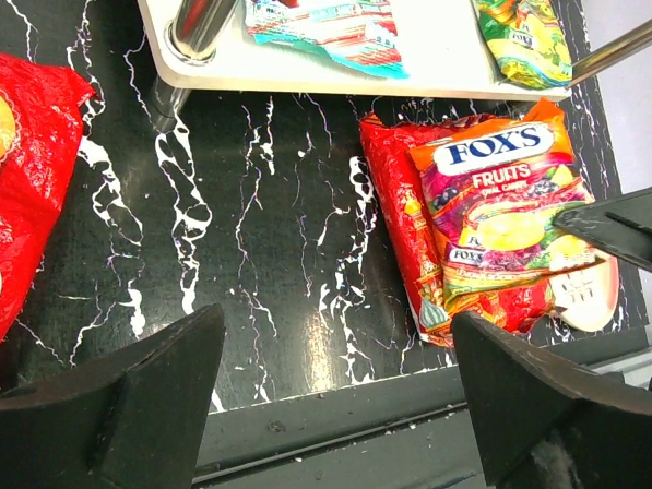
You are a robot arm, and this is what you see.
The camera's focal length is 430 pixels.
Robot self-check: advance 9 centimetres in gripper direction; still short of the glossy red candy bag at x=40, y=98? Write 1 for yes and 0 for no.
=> 1
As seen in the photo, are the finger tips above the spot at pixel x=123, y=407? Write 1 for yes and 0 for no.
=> 1.
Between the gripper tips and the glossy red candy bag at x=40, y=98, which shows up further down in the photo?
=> The gripper tips.
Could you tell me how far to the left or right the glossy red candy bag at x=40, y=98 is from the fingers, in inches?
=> Left: 6.2 inches.
